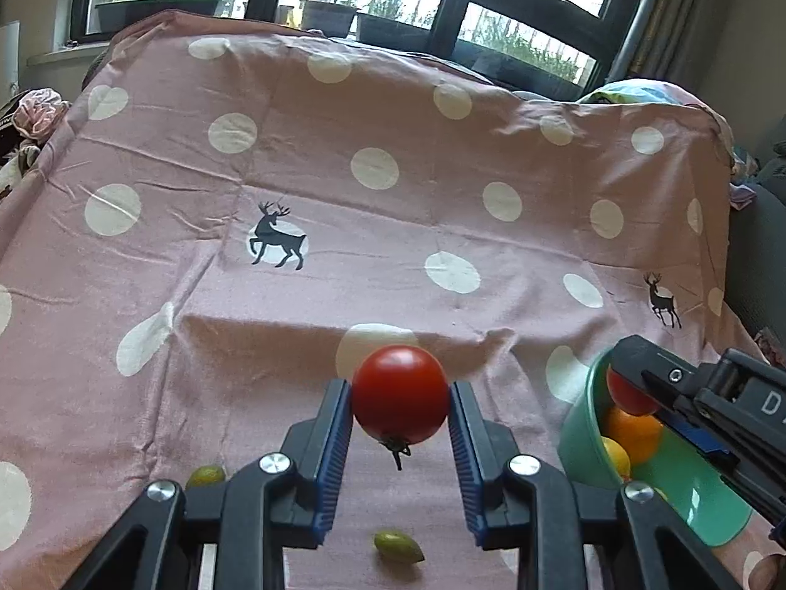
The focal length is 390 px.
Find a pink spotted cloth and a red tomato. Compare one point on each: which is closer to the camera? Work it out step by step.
Pink spotted cloth: at (251, 166), depth ≈ 42.6 cm
Red tomato: at (399, 393), depth ≈ 11.2 cm
Compare the depths: 11.2 < 42.6
Closer to the camera: red tomato
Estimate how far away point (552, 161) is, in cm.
58.1
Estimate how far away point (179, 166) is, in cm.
37.7
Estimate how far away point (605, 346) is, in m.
0.406
